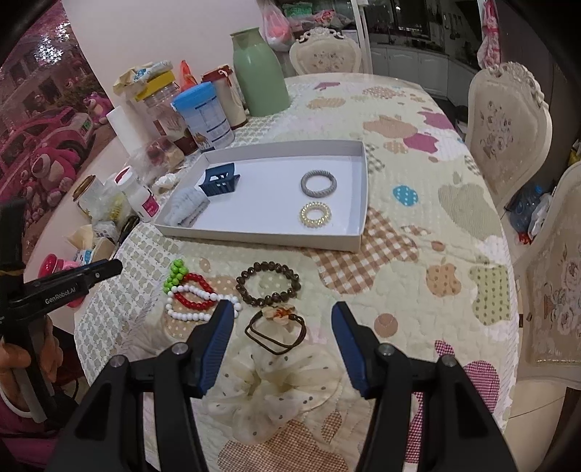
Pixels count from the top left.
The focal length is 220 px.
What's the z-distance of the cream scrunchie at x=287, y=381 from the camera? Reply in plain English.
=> Close to 0.173 metres.
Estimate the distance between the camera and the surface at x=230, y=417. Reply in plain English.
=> 0.159 metres.
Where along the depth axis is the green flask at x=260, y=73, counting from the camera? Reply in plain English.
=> 0.459 metres, roughly.
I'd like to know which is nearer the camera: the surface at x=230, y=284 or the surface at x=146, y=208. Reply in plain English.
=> The surface at x=230, y=284 is closest.
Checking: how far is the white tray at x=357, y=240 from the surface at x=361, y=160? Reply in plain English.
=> 0.190 metres
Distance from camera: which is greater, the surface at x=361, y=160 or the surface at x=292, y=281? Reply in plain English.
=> The surface at x=361, y=160, I'd say.
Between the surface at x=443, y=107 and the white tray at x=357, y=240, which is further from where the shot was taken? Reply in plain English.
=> The surface at x=443, y=107 is further.
